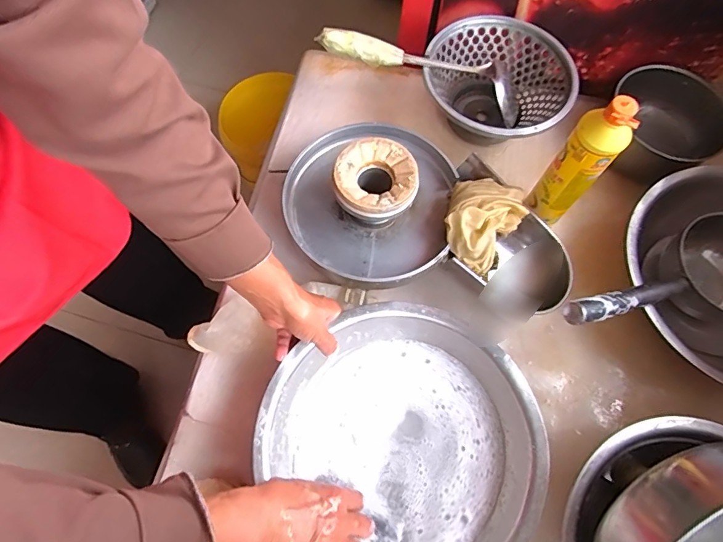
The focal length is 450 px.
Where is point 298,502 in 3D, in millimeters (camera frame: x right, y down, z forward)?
(-60, 221, 427)

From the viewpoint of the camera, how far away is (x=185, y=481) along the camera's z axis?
1.216 ft

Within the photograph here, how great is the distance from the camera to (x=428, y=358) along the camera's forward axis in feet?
1.907

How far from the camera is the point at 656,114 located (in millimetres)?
756

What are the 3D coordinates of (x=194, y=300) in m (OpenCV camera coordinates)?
(-0.378, 0.068, 1.014)

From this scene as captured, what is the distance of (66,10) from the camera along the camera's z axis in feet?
0.790

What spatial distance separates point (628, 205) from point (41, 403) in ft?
3.349

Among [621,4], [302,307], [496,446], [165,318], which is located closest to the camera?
[302,307]

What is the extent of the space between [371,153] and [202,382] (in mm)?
367

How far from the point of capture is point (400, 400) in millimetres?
576

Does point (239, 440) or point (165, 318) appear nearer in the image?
point (239, 440)

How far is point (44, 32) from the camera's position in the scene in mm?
241

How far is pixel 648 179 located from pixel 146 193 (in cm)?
70.6

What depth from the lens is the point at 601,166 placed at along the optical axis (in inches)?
20.67

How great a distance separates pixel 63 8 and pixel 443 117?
0.625 meters

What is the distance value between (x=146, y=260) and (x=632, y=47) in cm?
98.2

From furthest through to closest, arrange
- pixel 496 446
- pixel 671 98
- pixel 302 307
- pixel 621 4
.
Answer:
pixel 671 98 > pixel 621 4 > pixel 496 446 > pixel 302 307

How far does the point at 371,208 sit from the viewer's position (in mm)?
541

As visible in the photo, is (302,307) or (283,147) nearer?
(302,307)

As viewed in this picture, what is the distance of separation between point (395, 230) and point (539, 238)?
0.203 m

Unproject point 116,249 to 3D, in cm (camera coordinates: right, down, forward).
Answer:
(-35.2, -3.1, 64.4)

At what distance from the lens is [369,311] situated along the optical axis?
549 millimetres
